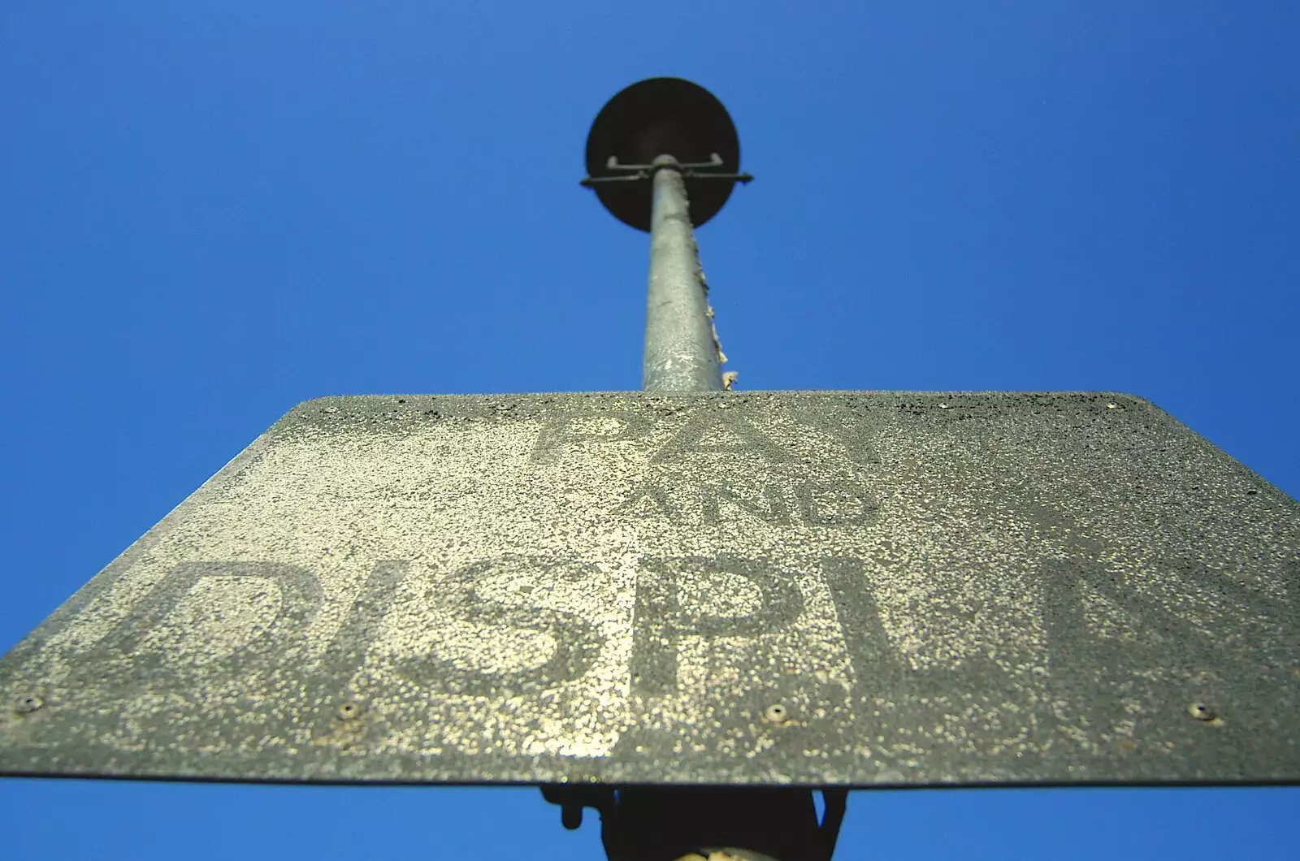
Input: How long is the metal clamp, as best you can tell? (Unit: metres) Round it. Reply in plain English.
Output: Roughly 0.5 m at its longest.
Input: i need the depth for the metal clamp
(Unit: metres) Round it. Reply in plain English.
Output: 2.5 m, roughly.
